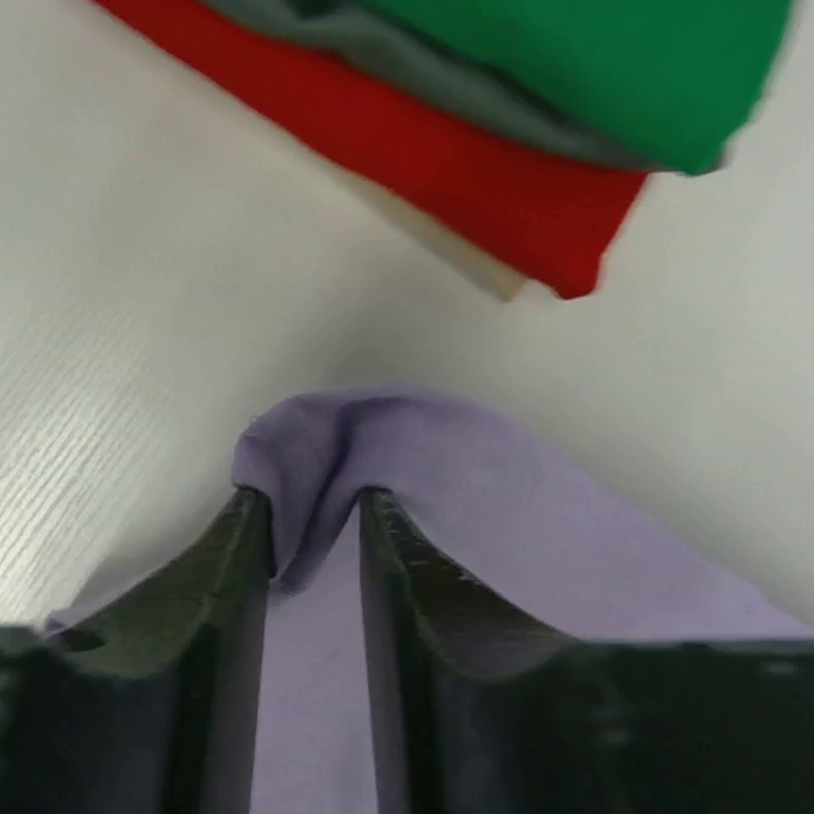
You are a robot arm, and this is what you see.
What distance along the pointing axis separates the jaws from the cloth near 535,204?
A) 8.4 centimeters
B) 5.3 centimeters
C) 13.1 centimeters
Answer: C
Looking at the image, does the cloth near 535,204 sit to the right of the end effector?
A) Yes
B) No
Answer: A
